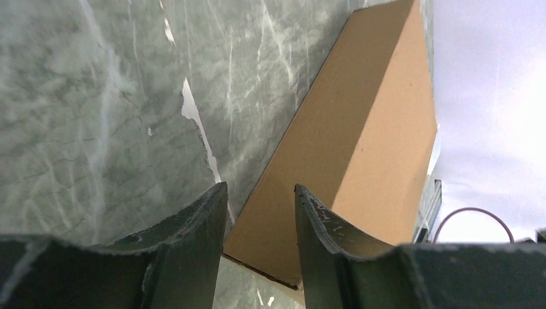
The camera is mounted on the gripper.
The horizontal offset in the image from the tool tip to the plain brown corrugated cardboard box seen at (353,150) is 5.8 cm to the right.
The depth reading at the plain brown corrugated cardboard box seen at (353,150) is 17.8 cm.
